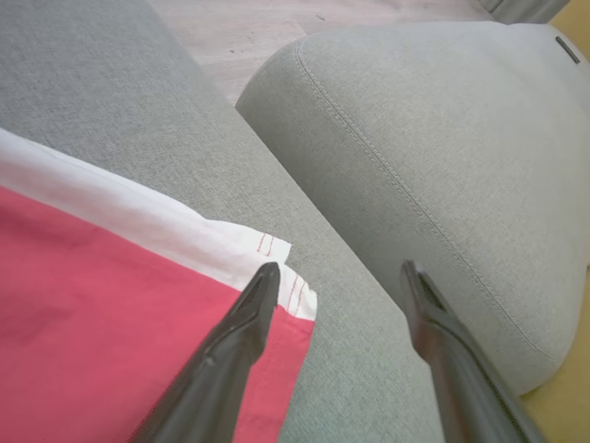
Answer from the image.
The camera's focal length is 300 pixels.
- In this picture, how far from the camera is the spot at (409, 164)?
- about 34.0 cm
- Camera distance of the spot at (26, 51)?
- about 17.7 cm
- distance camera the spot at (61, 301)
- about 12.1 cm
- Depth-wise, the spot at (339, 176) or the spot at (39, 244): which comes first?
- the spot at (39, 244)
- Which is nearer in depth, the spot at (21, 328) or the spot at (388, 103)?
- the spot at (21, 328)
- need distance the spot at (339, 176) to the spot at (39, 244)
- about 28.3 cm
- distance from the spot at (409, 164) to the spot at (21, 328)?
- about 33.7 cm
